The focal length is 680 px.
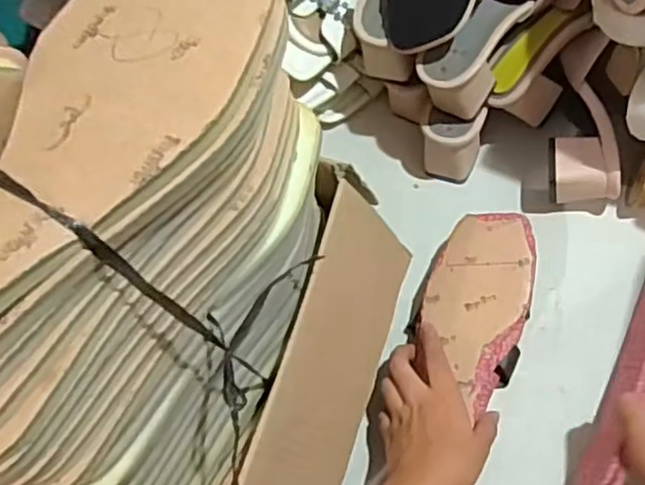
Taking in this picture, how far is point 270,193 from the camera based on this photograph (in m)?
0.37

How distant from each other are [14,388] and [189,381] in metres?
0.12

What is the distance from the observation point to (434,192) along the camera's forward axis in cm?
65.8

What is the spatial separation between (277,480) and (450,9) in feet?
1.29

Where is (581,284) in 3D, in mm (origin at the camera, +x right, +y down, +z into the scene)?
(240, 39, 590)

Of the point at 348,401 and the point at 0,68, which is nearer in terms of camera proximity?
the point at 0,68

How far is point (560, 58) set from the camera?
61.3cm

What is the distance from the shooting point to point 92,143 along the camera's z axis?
0.28 meters

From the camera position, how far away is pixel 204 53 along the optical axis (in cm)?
29.3

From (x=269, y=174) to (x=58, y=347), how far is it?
0.414ft

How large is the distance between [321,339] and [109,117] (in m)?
0.21

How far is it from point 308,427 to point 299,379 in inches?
1.54

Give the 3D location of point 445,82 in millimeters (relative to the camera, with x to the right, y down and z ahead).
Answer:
(108, -133, 571)

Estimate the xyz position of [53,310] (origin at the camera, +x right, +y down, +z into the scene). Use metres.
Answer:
(-0.094, 0.026, 0.278)

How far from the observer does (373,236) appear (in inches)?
19.27

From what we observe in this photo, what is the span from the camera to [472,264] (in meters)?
0.57

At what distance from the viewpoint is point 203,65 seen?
0.29 m

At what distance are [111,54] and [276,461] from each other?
0.811 ft

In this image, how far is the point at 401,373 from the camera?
53.2 cm
